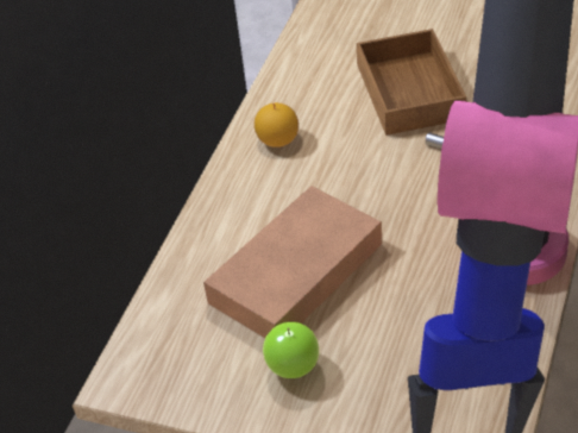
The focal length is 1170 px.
1. What's the camera's distance to the box at column 294, row 262? Measure in m. Just the number.
1.46
2. What's the camera's distance to pixel column 401, row 264? Measure in m. Just the number.
1.50
3. What's the camera's distance to the tray at column 409, row 80? Measure in m. Just the number.
1.76
4. What's the camera's distance to pixel column 291, row 195? Measure in m. Just the number.
1.61
5. What's the camera's distance to pixel column 491, row 312? Measure in m. Just the number.
0.95
6. What's the camera's distance to pixel column 560, row 99? Measure in m. Just the number.
0.91
